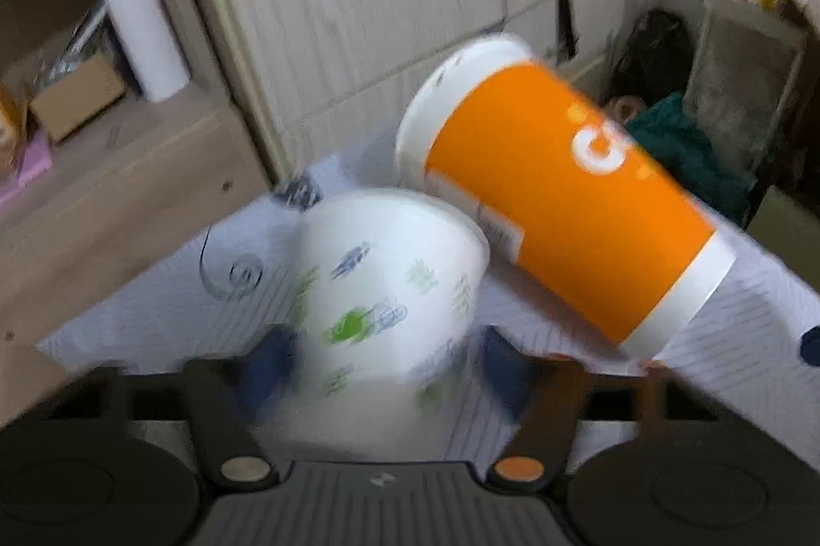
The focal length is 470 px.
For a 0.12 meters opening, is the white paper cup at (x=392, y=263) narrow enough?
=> Yes.
